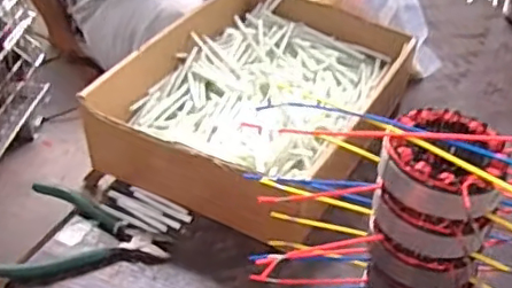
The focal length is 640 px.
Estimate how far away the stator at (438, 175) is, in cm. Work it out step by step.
Endpoints: (378, 170), (509, 170)
Physical span ~ 9.1 cm
Span in pixels = 509 - 378 = 131 px
Depth = focal length * physical span / span in pixels = 640 * 9.1 / 131 = 44.5 cm
